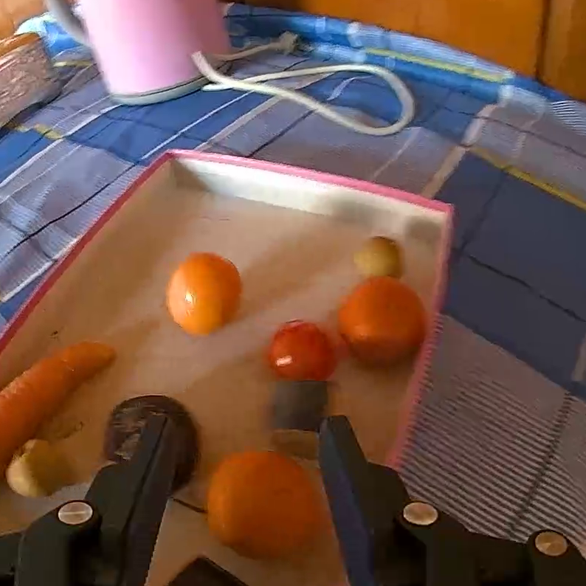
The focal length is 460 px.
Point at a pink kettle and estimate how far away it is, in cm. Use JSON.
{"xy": [151, 12], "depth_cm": 35.8}
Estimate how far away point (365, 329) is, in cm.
18.9
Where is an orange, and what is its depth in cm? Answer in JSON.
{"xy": [262, 501], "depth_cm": 14.2}
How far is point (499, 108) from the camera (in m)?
0.332
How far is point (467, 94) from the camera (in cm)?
37.1
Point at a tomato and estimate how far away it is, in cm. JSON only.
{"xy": [299, 351], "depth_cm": 18.8}
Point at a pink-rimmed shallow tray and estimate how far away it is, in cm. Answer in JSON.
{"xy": [291, 228], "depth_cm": 27.0}
